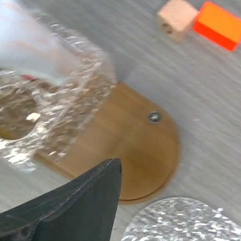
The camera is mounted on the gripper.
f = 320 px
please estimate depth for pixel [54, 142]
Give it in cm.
29.3cm.
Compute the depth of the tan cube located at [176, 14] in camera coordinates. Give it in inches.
12.7in.
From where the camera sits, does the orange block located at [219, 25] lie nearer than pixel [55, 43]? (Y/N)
N.
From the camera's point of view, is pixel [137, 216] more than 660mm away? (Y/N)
N.
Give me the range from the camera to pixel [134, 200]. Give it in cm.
30.1cm.
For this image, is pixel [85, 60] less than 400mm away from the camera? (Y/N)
Y.
